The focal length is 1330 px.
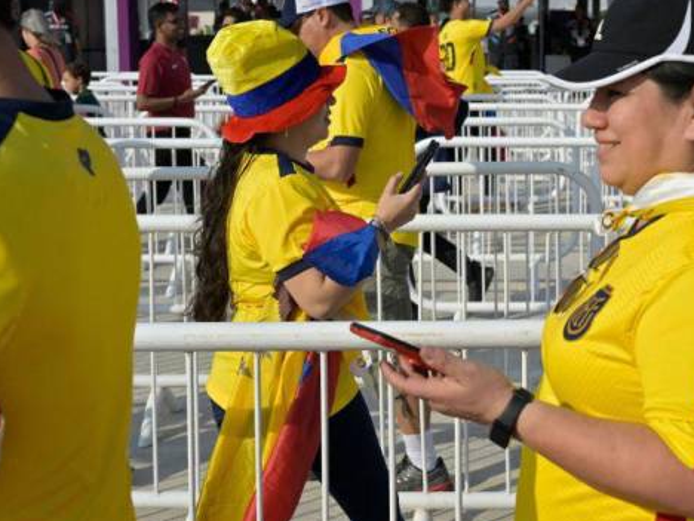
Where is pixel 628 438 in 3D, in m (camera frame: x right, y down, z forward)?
(0.39, 0.24, 1.81)

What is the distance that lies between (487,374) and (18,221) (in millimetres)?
767

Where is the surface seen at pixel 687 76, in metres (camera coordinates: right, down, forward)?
(0.52, -0.28, 1.98)

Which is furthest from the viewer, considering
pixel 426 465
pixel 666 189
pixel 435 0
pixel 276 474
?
pixel 435 0

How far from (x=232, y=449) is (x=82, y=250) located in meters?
1.64

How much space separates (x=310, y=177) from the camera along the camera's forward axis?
3.57 meters

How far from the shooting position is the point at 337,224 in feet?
11.2

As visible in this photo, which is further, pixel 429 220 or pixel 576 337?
pixel 429 220

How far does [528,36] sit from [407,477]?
20703 mm

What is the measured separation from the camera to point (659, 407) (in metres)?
1.78

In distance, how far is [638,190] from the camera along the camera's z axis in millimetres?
2049

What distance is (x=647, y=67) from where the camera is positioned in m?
1.98

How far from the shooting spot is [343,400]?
3.58 metres

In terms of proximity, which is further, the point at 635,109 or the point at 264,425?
the point at 264,425

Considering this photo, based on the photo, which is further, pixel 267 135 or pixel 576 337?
pixel 267 135

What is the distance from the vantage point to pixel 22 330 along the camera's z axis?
1626 mm

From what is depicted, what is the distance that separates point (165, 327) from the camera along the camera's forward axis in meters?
2.96

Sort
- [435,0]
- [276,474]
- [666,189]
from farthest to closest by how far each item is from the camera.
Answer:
[435,0] > [276,474] > [666,189]

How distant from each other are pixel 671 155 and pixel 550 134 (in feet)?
25.9

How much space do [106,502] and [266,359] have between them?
56.3 inches

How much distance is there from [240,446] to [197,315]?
588mm

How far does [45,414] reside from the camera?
170 cm

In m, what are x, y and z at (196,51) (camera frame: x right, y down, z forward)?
(-2.66, -3.70, 23.45)
